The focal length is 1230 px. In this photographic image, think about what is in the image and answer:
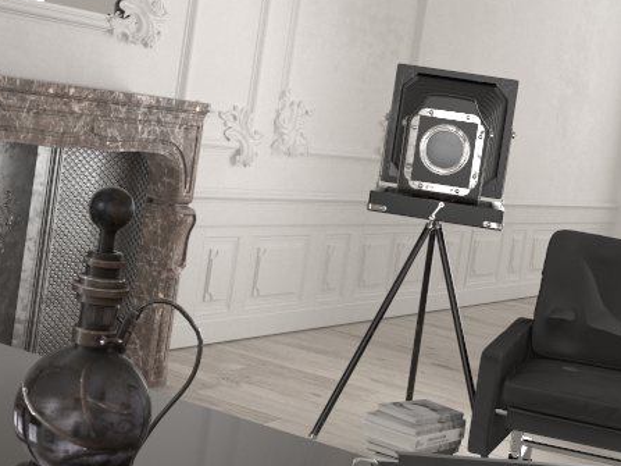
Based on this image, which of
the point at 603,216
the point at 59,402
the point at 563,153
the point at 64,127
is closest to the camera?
the point at 59,402

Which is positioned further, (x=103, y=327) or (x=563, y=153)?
(x=563, y=153)

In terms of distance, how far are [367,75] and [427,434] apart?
3725 millimetres

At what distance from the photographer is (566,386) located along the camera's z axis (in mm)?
3998

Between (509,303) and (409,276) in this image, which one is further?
(509,303)

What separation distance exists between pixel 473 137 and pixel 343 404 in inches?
60.9

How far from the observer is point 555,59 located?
9.78 m

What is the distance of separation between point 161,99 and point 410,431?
6.07 ft

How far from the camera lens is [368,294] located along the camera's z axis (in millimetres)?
7802

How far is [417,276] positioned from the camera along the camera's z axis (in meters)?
8.31

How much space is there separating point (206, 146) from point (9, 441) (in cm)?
479

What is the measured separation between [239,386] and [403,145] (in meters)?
1.55

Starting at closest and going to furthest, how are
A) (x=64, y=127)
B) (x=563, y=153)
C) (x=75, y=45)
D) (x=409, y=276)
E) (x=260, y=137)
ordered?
1. (x=64, y=127)
2. (x=75, y=45)
3. (x=260, y=137)
4. (x=409, y=276)
5. (x=563, y=153)

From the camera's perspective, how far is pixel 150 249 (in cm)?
531

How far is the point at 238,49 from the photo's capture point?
6190 millimetres

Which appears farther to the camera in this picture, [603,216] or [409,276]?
[603,216]

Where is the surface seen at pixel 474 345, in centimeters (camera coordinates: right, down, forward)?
(100, 68, 750)

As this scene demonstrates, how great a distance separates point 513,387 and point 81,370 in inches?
122

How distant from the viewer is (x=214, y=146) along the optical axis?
6130mm

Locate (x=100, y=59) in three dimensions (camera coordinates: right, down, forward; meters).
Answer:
(-0.92, -0.76, 5.36)

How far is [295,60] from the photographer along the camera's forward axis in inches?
261

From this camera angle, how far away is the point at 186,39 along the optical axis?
5817 mm

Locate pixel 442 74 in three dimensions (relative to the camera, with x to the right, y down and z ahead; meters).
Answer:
(0.54, -0.65, 5.01)
